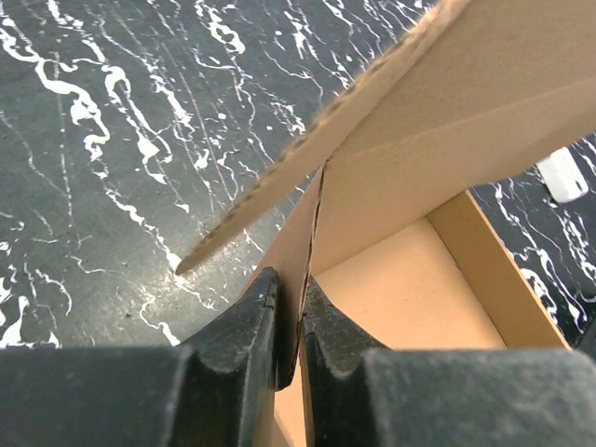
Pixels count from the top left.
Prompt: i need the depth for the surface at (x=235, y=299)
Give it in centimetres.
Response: 34.2 cm

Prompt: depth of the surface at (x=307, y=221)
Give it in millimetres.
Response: 123 mm

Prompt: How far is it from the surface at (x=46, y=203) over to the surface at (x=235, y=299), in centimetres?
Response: 16.6 cm

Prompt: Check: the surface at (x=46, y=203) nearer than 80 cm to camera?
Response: yes

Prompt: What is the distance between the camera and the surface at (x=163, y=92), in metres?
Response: 0.375 m

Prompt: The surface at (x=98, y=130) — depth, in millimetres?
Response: 340 mm

